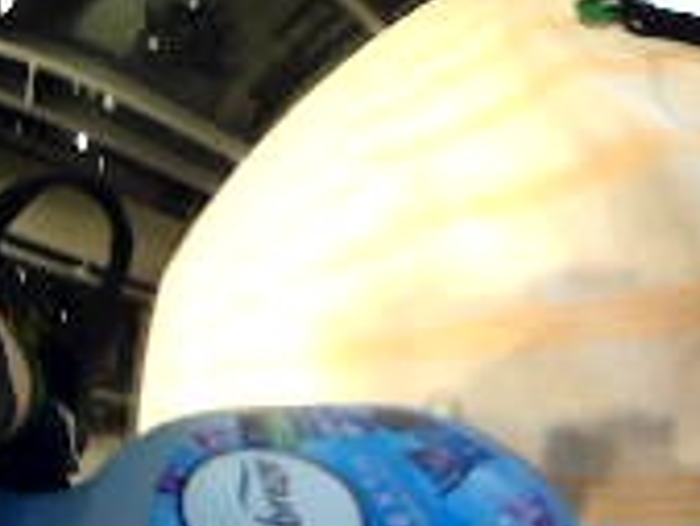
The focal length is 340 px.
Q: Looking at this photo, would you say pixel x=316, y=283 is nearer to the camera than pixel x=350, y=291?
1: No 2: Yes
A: 1
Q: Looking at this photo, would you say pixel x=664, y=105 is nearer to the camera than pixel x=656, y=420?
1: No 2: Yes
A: 1
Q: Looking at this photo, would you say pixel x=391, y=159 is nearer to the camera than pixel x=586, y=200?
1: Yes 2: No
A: 2
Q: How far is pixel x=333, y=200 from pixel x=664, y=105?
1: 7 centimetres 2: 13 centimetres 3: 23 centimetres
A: 3
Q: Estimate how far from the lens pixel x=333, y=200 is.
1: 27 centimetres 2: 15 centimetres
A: 1
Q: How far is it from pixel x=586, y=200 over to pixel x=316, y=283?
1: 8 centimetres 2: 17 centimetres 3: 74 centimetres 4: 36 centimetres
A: 2
